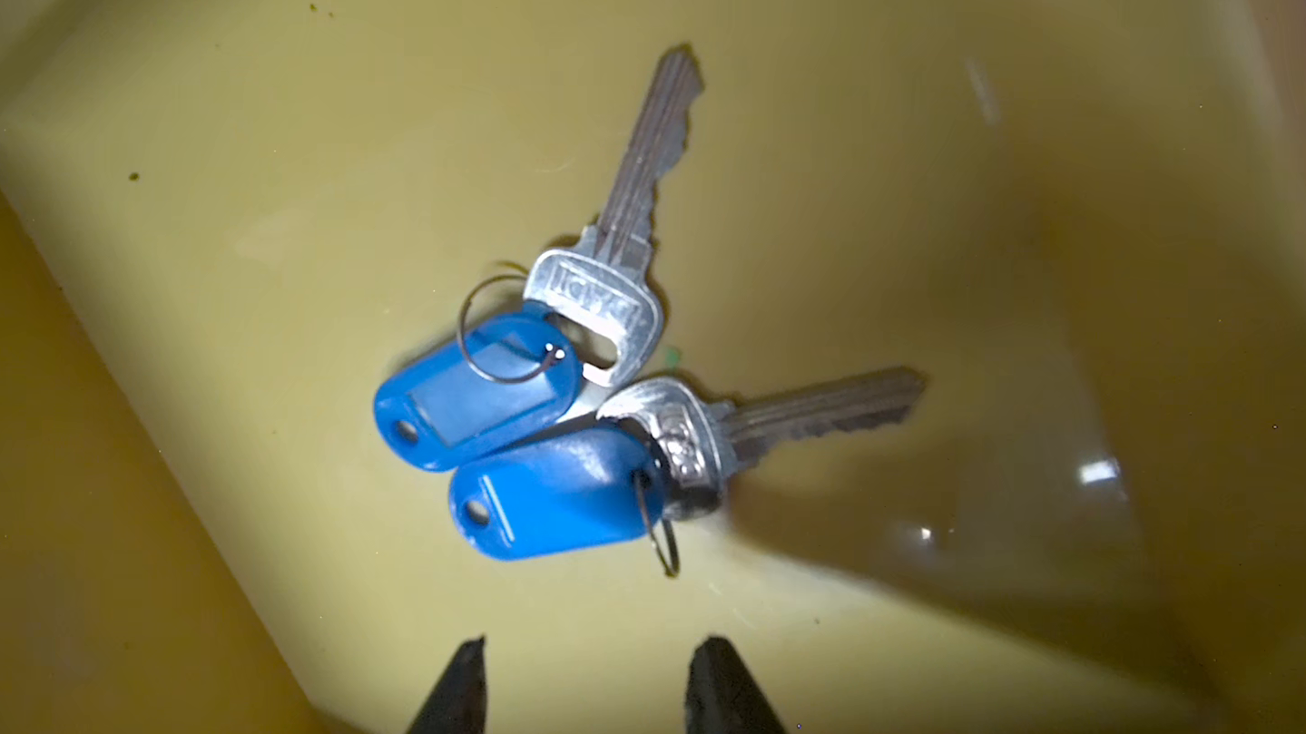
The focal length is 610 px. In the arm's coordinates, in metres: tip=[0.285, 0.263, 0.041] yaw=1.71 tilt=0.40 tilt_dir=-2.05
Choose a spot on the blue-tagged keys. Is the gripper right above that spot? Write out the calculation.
Blue-tagged keys: pixel (563, 489)
Where the gripper would land: (644, 569)
Offset right in the picture ~ -0.015 m
Offset up in the picture ~ 0.016 m
Picture right, in the arm's axes = (cos(yaw), sin(yaw)) = (cos(1.71), sin(1.71)) = (-0.139, 0.990)
Picture up, in the arm's axes = (-sin(yaw), cos(yaw)) = (-0.990, -0.139)
Move = offset right * picture right + offset up * picture up = -0.015 * (-0.139, 0.990) + 0.016 * (-0.990, -0.139) = (-0.014, -0.017) m
Target = tip + move = (0.285, 0.263) + (-0.014, -0.017) = (0.271, 0.246) m
Distance to move = sqrt((-0.014)**2 + (-0.017)**2) = 0.022 m
Lined up (within 0.02 m)? 0.022 >= 0.02, so no
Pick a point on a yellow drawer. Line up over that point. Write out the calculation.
Yellow drawer: pixel (115, 453)
Where the gripper would land: (644, 569)
Offset right in the picture ~ -0.128 m
Offset up in the picture ~ 0.010 m
Picture right, in the arm's axes = (cos(yaw), sin(yaw)) = (cos(1.71), sin(1.71)) = (-0.139, 0.990)
Picture up, in the arm's axes = (-sin(yaw), cos(yaw)) = (-0.990, -0.139)
Move = offset right * picture right + offset up * picture up = -0.128 * (-0.139, 0.990) + 0.010 * (-0.990, -0.139) = (0.008, -0.128) m
Target = tip + move = (0.285, 0.263) + (0.008, -0.128) = (0.293, 0.135) m
Distance to move = sqrt(0.008**2 + (-0.128)**2) = 0.128 m
Lined up before moving (within 0.02 m)? 0.128 >= 0.02, so no
